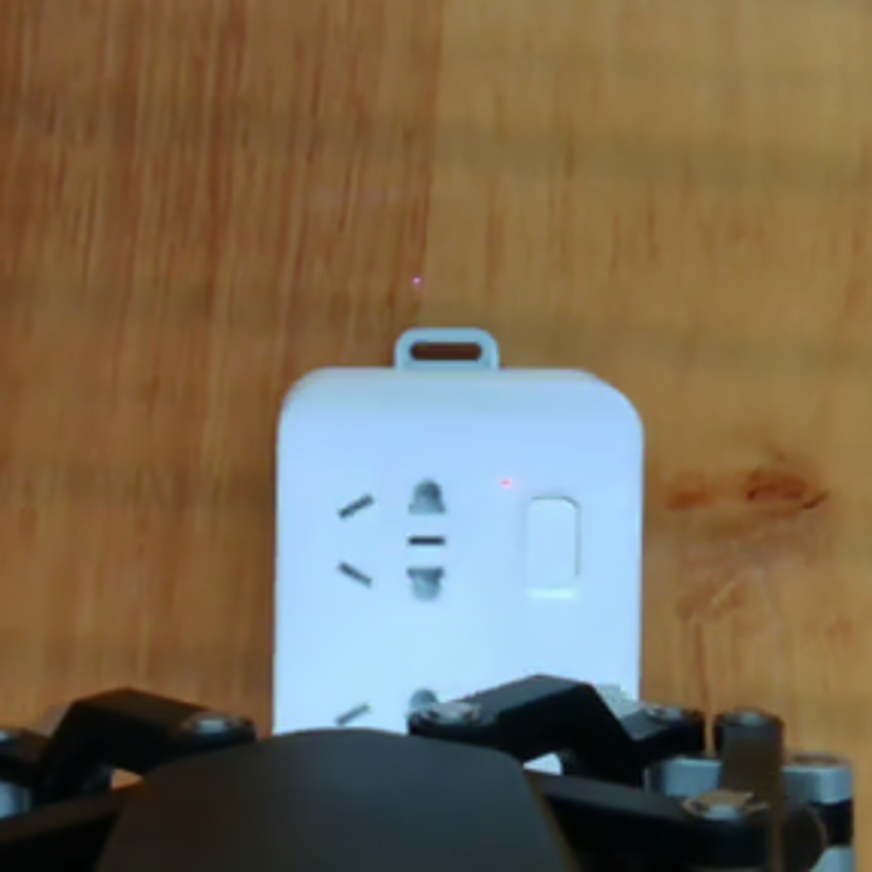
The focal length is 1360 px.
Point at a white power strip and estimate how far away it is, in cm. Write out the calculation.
Position in the image: (455, 458)
Opposite edges: (277, 529), (640, 536)
Apparent size = sqrt((640 - 277)^2 + (536 - 529)^2) = 363 px
True size: about 7.3 cm
Depth = focal length * true size / apparent size = 1360 * 7.3 / 363 = 27.3 cm
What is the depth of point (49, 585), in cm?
30.1
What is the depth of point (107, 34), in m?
0.295
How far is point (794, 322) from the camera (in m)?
0.301
